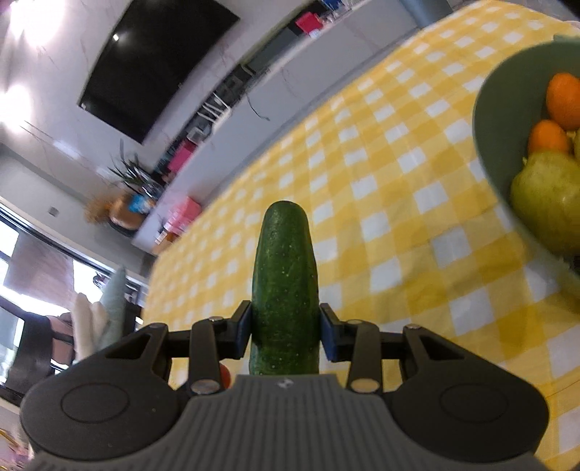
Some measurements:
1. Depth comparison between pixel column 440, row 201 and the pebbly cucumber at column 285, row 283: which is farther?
pixel column 440, row 201
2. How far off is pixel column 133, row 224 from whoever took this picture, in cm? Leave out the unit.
222.7
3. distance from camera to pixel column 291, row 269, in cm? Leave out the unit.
12.3
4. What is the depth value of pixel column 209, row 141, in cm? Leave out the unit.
166.2
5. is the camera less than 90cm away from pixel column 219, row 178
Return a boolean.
False
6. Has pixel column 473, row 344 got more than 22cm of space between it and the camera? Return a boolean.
False
